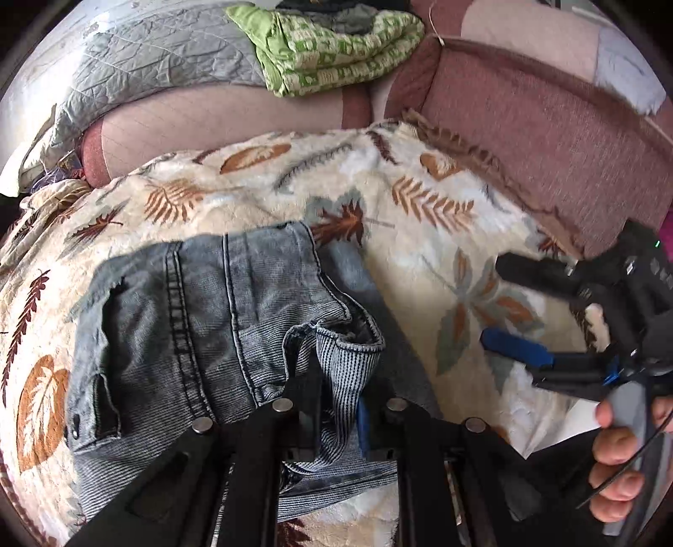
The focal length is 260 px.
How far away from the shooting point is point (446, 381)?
6.75 inches

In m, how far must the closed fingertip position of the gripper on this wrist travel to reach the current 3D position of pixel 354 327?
0.018

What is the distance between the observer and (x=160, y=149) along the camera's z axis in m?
0.432

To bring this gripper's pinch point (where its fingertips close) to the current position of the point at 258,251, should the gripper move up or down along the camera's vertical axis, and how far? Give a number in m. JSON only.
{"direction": "up", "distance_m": 0.060}

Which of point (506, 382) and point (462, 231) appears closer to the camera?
point (506, 382)

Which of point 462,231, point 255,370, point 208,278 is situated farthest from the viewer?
point 462,231

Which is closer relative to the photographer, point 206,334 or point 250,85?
point 206,334

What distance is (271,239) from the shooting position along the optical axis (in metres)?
0.176

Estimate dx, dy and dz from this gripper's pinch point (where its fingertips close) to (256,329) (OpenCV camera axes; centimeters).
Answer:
(-4.0, -1.4, -0.3)

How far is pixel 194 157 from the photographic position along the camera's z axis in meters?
0.430

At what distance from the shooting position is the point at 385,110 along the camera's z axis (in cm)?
59.7

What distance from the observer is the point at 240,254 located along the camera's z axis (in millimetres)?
162

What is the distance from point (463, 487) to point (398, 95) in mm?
809

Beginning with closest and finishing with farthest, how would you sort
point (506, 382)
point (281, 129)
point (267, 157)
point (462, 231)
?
point (506, 382), point (462, 231), point (267, 157), point (281, 129)

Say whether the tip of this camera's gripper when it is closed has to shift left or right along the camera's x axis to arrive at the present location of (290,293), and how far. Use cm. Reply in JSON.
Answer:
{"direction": "left", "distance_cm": 2.5}

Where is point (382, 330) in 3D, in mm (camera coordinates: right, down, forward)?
(32, 28, 174)

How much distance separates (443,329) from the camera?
7.94 inches

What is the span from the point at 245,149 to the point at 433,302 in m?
0.474

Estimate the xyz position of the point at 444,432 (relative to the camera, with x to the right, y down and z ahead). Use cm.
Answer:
(3.4, 4.5, 6.7)

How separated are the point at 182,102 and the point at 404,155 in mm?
522

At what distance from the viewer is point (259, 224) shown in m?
0.276

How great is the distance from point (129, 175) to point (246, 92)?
0.321m

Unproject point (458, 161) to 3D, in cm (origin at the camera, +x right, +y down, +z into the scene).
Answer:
(29.3, -30.4, 51.1)

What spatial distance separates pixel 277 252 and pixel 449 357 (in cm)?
15.1

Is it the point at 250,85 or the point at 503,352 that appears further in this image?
the point at 250,85

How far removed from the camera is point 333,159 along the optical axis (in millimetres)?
411

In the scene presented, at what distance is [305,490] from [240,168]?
43.9 cm
